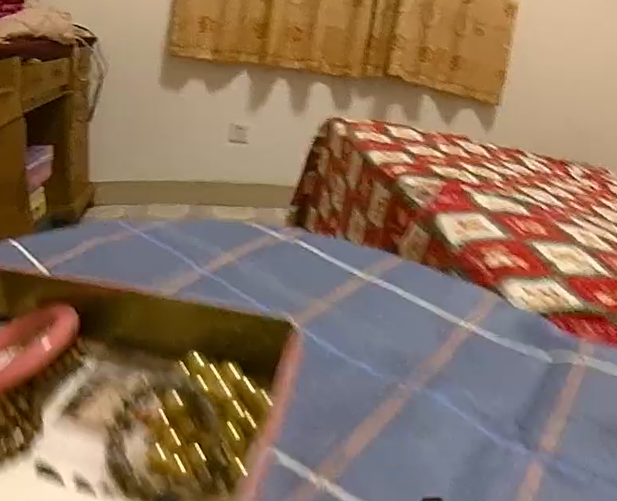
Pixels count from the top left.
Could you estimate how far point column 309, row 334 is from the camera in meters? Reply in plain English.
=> I'd say 0.32 meters.
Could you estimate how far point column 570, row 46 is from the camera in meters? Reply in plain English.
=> I'd say 2.18 meters.
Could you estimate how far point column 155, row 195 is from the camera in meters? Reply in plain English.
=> I'd say 2.24 meters.
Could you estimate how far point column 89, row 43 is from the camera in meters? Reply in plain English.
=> I'd say 1.83 meters.
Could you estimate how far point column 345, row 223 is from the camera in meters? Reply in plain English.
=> I'd say 1.10 meters.
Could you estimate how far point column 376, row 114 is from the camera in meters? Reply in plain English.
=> I'd say 2.29 meters.
